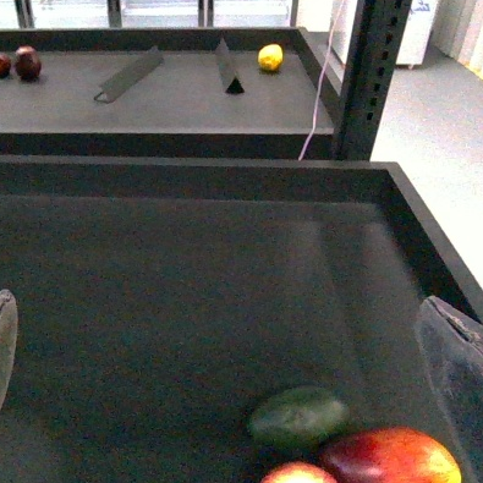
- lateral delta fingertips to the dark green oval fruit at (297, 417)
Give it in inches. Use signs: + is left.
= -4.3
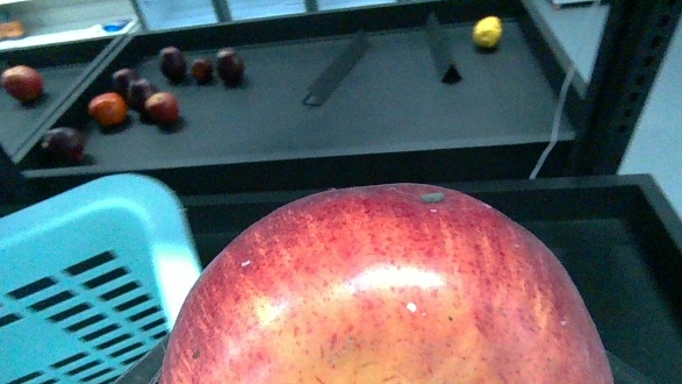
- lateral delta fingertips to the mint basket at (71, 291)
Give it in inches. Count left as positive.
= +6.0
